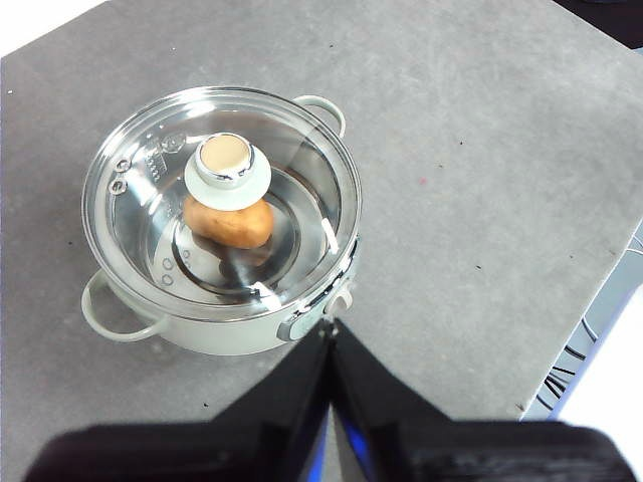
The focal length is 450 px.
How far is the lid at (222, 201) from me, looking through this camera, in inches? 14.6 in
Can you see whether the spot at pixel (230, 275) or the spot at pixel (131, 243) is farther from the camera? The spot at pixel (230, 275)
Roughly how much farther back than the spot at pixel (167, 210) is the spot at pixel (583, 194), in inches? 5.8 in
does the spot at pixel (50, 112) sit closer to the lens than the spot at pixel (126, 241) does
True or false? False
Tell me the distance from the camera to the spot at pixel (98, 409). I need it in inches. 17.6 in
